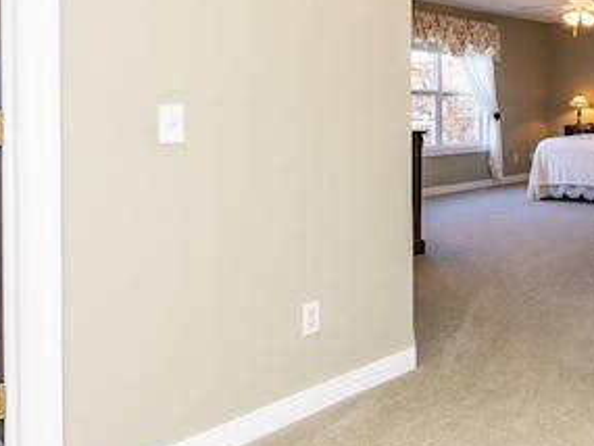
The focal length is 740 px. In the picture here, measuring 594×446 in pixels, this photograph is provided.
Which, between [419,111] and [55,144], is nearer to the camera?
[55,144]

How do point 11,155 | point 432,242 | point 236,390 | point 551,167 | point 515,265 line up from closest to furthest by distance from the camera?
1. point 11,155
2. point 236,390
3. point 515,265
4. point 432,242
5. point 551,167

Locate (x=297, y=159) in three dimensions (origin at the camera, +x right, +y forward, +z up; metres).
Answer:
(0.01, 2.68, 0.23)

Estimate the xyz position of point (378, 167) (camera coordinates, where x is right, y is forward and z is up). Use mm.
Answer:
(331, 2992, 224)

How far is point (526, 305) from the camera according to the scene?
412 centimetres

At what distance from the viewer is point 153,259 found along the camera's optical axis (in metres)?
2.33

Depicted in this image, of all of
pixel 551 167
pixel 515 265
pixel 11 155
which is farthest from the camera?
pixel 551 167

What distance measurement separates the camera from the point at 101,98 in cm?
217

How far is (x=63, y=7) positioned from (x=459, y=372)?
6.77 feet

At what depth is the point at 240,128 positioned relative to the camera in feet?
8.19

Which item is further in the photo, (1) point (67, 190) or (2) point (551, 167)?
(2) point (551, 167)

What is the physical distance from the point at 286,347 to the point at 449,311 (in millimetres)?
1589

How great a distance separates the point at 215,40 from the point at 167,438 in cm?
123

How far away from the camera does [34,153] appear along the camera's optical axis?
6.74 ft

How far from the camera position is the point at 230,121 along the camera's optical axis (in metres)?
2.46

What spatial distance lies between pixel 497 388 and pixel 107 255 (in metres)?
1.60

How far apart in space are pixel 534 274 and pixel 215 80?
10.4 feet

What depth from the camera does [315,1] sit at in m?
2.68

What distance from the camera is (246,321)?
8.49 feet

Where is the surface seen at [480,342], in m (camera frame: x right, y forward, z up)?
(0.88, 3.50, -0.58)

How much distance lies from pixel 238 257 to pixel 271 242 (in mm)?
148

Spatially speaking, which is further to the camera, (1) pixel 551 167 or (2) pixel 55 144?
(1) pixel 551 167

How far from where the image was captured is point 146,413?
7.76 ft
